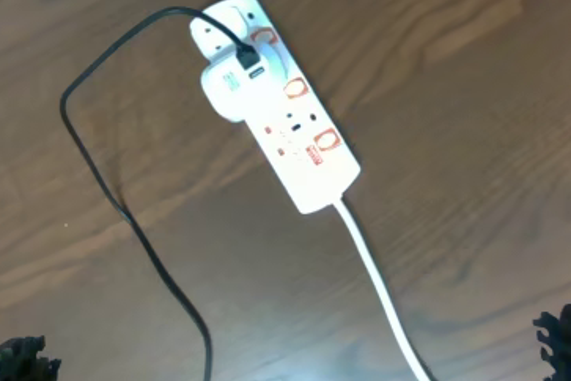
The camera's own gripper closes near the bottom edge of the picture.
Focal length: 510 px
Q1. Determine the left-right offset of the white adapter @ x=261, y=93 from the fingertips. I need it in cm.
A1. 1.5 cm to the left.

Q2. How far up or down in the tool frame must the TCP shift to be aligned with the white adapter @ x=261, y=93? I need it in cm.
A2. 4.1 cm down.

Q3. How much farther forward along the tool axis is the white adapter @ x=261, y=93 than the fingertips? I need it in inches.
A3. About 13.4 in.

